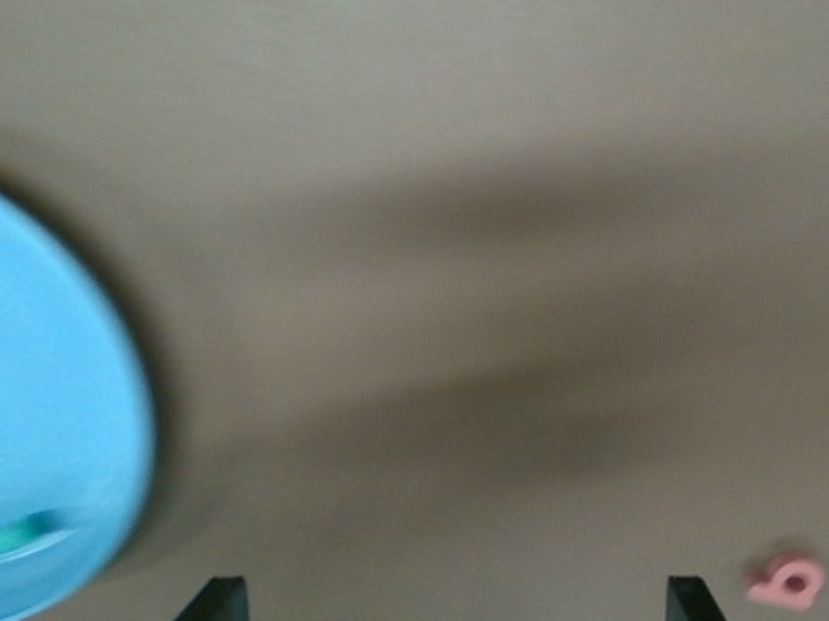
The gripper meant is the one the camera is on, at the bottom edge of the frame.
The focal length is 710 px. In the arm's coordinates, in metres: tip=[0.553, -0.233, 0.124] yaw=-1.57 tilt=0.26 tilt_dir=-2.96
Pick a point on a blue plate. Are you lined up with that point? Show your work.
Blue plate: pixel (33, 408)
Going straight down, the gripper lands at: (461, 369)
Error right in the picture ≈ -0.167 m
Error up in the picture ≈ -0.007 m
Picture right, in the arm's axes = (cos(yaw), sin(yaw)) = (cos(-1.57), sin(-1.57)) = (0.001, -1.000)
Picture up, in the arm's axes = (-sin(yaw), cos(yaw)) = (1.000, 0.001)
Move = error right * picture right + error up * picture up = -0.167 * (0.001, -1.000) + (-0.007) * (1.000, 0.001) = (-0.007, 0.167) m
New position = tip + move = (0.553, -0.233) + (-0.007, 0.167) = (0.546, -0.066) m
Length of the move = sqrt((-0.007)^2 + 0.167^2) = 0.167 m
Lined up (within 0.02 m)? 0.167 >= 0.02, so no
